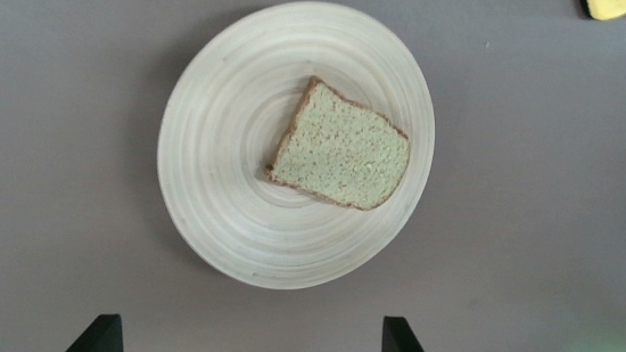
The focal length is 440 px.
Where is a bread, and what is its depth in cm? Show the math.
Pixel: (340, 153)
Opposite edges: (322, 197), (366, 107)
Span in the image = √((366 - 322)² + (197 - 107)²) = 100 px
Physical span ≈ 10.7 cm
Depth = focal length · physical span / span in the image = 440 · 10.7 / 100 = 47.1 cm
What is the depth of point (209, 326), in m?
0.53
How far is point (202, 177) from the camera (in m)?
0.44
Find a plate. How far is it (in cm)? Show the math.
Pixel: (272, 236)
Opposite edges: (296, 2), (296, 287)
Span in the image = 287 - 2 = 285 px
Physical span ≈ 30.1 cm
Depth = focal length · physical span / span in the image = 440 · 30.1 / 285 = 46.5 cm
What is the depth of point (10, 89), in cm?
38.3
